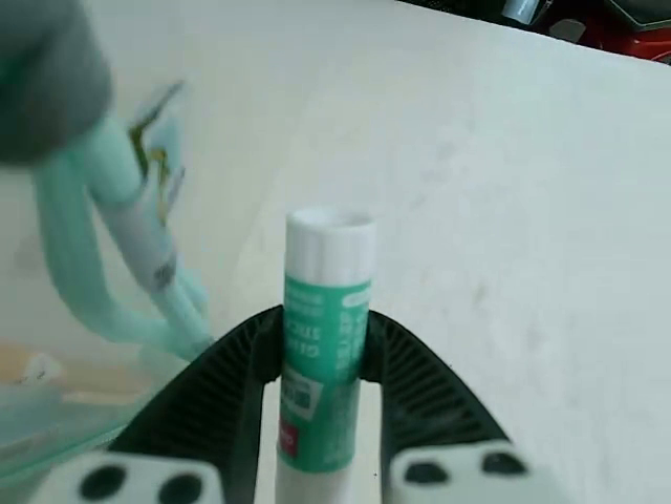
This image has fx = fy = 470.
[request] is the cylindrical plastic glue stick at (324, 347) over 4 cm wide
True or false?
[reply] False.
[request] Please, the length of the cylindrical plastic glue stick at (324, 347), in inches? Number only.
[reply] 2.8
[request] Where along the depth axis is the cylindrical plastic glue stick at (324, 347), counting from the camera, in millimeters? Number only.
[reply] 122
